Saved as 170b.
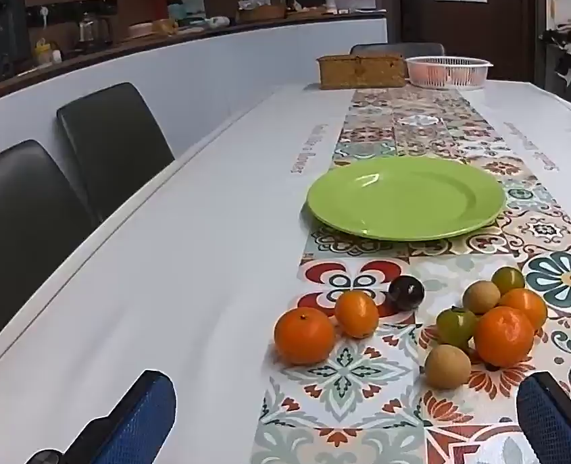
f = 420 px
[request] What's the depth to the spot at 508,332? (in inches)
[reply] 8.8 inches
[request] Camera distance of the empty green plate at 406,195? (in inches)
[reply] 18.3 inches
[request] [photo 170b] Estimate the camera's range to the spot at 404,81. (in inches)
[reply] 45.1 inches
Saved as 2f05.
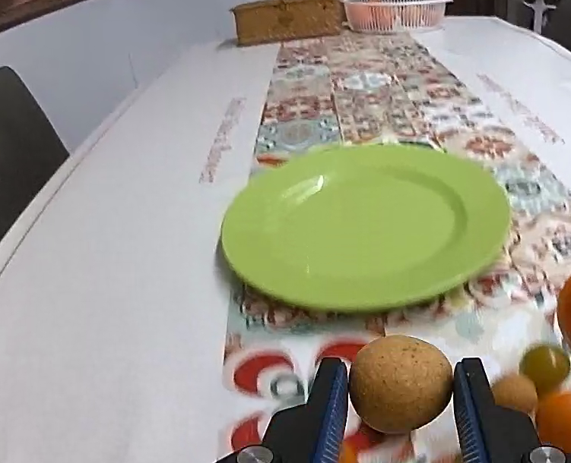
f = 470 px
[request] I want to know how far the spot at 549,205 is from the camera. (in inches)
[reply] 13.6 inches
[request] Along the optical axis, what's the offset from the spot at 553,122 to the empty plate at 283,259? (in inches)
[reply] -6.2 inches
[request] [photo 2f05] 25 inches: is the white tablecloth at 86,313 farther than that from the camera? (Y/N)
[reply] N
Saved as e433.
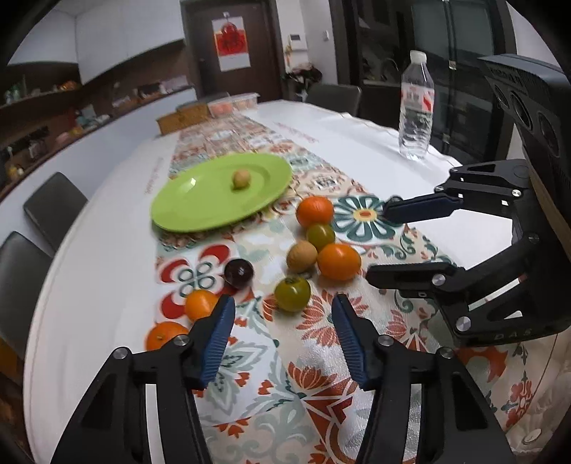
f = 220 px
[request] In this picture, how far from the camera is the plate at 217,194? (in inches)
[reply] 12.2 inches
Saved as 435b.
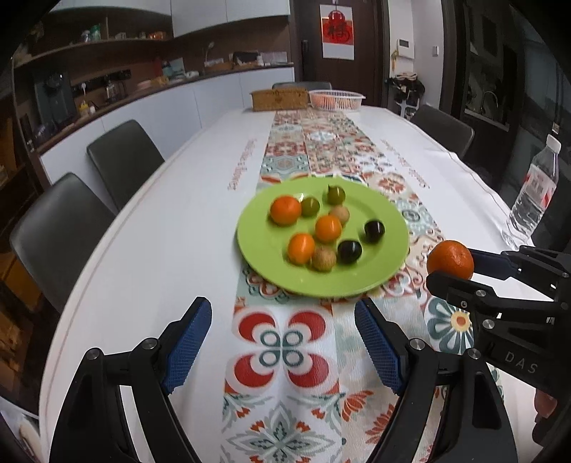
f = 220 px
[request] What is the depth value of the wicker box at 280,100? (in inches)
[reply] 32.9 inches
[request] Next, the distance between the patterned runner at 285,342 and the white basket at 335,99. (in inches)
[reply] 38.5 inches
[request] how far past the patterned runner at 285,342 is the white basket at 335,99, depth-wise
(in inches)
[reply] 24.2 inches
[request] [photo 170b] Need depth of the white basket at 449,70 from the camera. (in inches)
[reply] 42.3 inches
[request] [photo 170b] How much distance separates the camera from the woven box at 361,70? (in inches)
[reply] 45.5 inches
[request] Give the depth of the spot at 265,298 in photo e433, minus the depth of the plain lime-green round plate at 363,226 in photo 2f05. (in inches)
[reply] -6.9 inches
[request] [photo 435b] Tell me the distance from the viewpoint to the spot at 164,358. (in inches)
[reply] 2.7 inches
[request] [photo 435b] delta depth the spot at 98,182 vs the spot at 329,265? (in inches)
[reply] 17.4 inches
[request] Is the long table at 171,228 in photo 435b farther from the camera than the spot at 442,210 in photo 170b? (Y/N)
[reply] N
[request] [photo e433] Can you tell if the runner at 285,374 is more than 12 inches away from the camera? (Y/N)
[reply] N
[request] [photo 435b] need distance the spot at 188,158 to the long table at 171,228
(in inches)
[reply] 11.8 inches
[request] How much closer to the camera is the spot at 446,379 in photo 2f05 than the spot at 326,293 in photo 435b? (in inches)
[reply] 2.8 inches
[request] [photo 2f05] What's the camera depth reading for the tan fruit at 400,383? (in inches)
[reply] 5.0 inches
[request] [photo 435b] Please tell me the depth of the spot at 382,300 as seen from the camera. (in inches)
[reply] 8.2 inches
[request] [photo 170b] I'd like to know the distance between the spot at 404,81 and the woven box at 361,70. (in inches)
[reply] 5.2 inches
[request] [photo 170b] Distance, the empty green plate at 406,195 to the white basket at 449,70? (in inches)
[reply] 32.0 inches
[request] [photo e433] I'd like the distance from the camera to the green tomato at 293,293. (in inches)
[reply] 6.1 inches
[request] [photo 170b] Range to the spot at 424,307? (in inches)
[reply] 11.9 inches
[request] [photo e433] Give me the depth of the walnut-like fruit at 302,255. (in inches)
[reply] 7.2 inches
